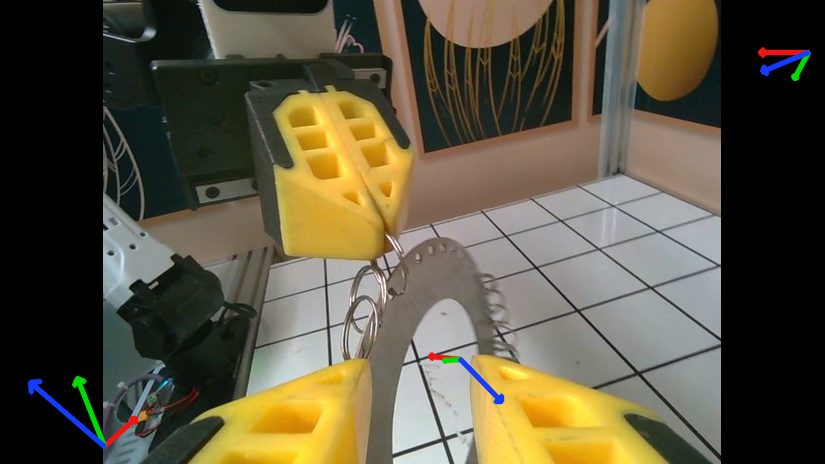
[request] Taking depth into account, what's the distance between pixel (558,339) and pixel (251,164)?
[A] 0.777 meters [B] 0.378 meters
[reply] [B] 0.378 meters
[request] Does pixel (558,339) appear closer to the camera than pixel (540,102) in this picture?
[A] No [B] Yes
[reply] [B] Yes
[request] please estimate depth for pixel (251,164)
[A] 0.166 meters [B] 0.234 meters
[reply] [A] 0.166 meters
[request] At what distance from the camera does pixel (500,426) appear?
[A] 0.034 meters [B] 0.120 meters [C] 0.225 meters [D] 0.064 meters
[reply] [D] 0.064 meters
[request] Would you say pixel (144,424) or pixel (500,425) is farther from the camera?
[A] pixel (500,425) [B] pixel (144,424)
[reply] [B] pixel (144,424)
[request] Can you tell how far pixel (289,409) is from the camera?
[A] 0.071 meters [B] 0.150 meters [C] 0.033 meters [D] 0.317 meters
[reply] [A] 0.071 meters
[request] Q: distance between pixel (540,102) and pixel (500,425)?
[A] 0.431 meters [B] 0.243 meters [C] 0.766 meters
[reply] [C] 0.766 meters
